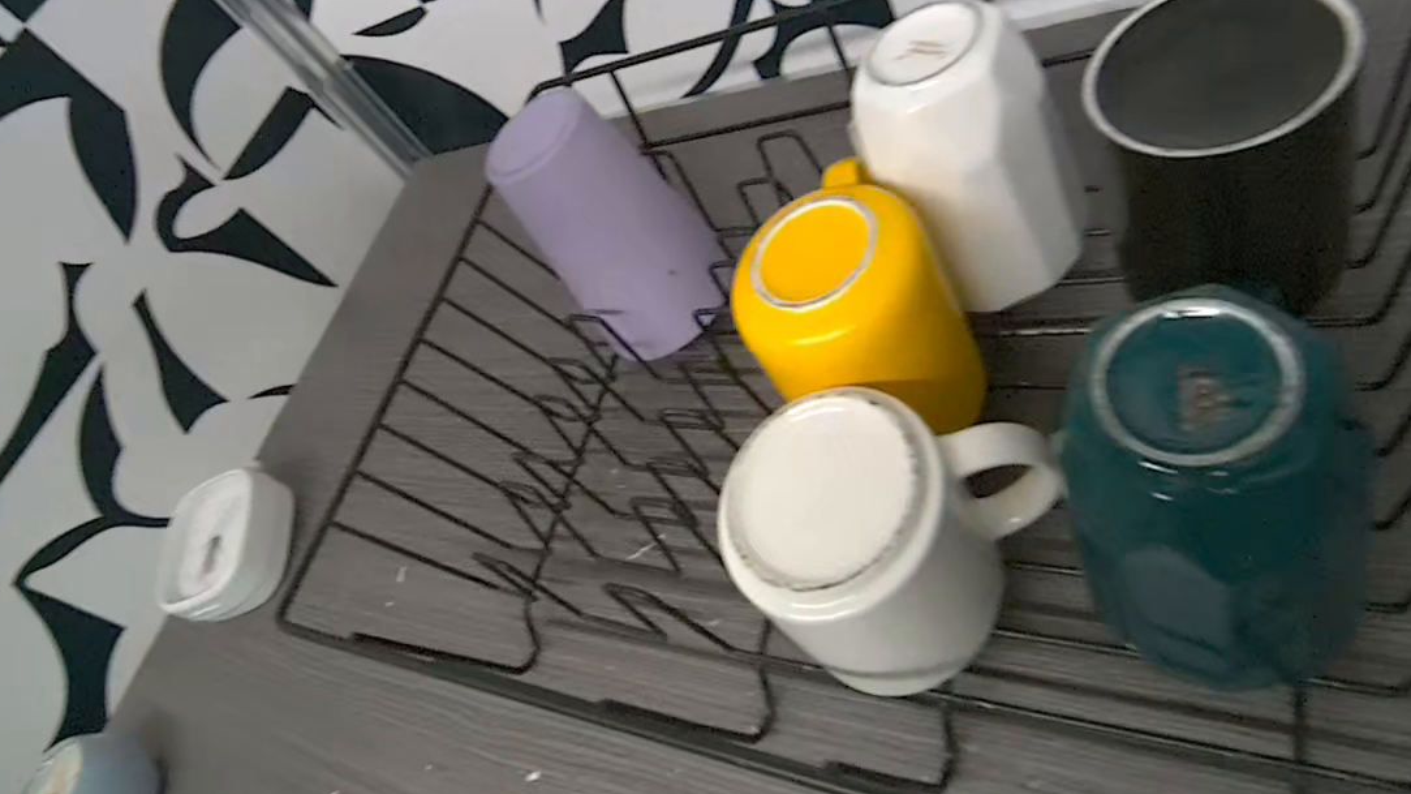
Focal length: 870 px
Q: Laying a cloth over one half of the frame, right or left, which half leaves the teal mug covered?
A) left
B) right
A: B
Q: Is the teal mug closer to the right or left edge of the photo?
A) left
B) right
A: B
